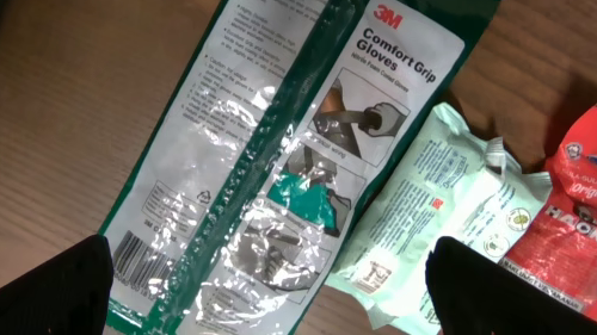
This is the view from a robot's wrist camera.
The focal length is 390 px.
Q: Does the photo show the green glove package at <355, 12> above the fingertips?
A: Yes.
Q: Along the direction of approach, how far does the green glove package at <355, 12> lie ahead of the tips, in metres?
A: 0.145 metres along the approach axis.
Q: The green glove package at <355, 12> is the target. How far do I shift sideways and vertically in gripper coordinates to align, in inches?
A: Aligning the claw with the green glove package at <355, 12> in gripper coordinates takes 1.9 inches right and 1.3 inches up.
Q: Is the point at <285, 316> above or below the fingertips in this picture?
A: In the picture, the point at <285, 316> is below the fingertips.
